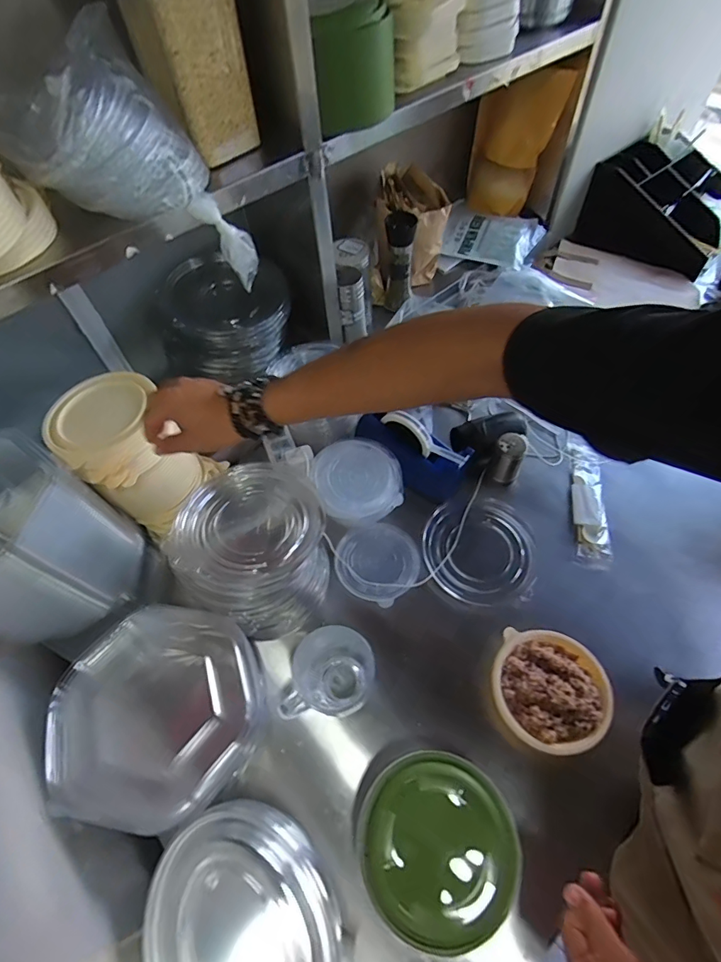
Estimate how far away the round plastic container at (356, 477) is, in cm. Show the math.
Opposite edges: (312, 483), (403, 483)
Real size: about 14.7 cm
Size in the image = 403 - 312 = 91 px
Focal length: about 450 px
Distance = focal length * real size / size in the image = 450 * 14.7 / 91 = 72.7 cm
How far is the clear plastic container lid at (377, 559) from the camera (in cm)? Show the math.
Opposite edges: (333, 564), (421, 564)
Real size: about 14.2 cm
Size in the image = 421 - 333 = 88 px
Distance = focal length * real size / size in the image = 450 * 14.2 / 88 = 72.6 cm
